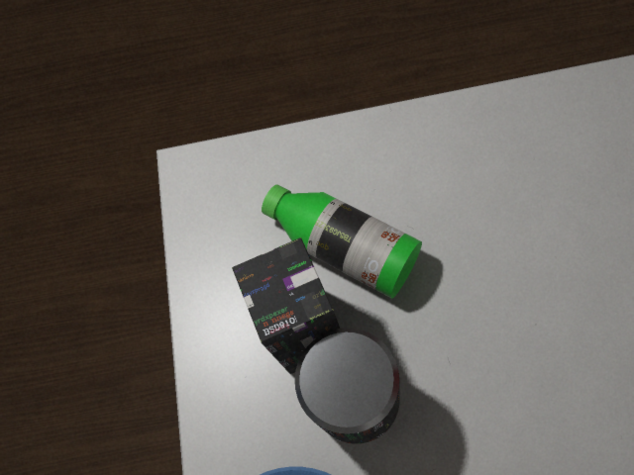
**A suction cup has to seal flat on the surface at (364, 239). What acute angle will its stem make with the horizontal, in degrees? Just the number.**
86

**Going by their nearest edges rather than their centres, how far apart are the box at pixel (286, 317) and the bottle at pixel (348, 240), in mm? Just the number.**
17

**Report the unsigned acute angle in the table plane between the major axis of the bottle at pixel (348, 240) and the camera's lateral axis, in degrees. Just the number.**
31

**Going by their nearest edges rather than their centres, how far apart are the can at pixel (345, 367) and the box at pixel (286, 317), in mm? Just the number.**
5

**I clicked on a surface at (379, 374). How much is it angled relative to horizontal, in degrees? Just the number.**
0

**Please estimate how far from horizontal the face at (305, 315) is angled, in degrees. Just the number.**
1

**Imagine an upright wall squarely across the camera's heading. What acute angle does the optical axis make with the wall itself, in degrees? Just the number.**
22

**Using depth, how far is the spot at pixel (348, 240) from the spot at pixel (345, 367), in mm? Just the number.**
129

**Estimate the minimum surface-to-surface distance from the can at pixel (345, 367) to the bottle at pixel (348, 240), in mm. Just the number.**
50

